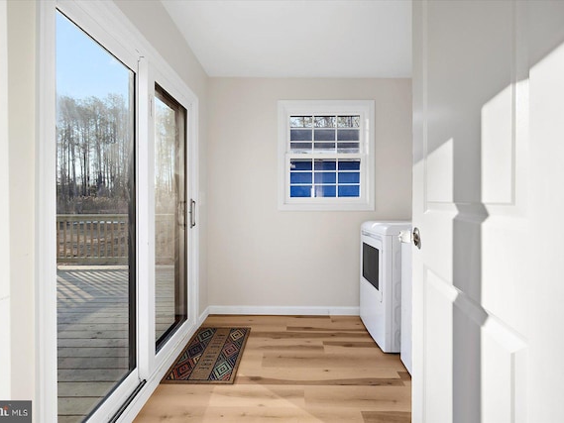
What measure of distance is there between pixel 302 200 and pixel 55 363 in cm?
286

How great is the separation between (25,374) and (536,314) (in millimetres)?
1368

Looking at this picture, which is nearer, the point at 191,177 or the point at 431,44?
the point at 431,44

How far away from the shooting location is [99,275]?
68.1 inches

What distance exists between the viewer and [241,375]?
2487 mm

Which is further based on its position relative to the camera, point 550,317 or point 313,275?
point 313,275

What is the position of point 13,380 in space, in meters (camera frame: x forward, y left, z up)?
(1.06, 0.78, -0.49)

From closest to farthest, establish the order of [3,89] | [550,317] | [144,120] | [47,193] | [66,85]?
[550,317], [3,89], [47,193], [66,85], [144,120]

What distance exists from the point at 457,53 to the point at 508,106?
0.32 m

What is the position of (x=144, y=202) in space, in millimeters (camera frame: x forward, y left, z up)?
(2139, 810, 53)

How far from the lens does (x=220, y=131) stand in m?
3.80

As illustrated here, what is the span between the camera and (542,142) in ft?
2.04

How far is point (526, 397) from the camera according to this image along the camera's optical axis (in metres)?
0.67

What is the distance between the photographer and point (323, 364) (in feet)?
8.74

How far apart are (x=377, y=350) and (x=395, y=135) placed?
2.14 m

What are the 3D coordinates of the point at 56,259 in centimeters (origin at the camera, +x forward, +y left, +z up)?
(130, 81, -17)

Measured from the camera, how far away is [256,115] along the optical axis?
3805mm

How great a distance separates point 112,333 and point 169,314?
0.87m

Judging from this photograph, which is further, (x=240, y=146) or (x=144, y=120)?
(x=240, y=146)

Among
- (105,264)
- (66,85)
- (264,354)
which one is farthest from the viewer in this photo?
(264,354)

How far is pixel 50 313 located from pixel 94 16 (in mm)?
1249

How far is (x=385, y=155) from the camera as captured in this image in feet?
12.5

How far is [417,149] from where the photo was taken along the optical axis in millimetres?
1306
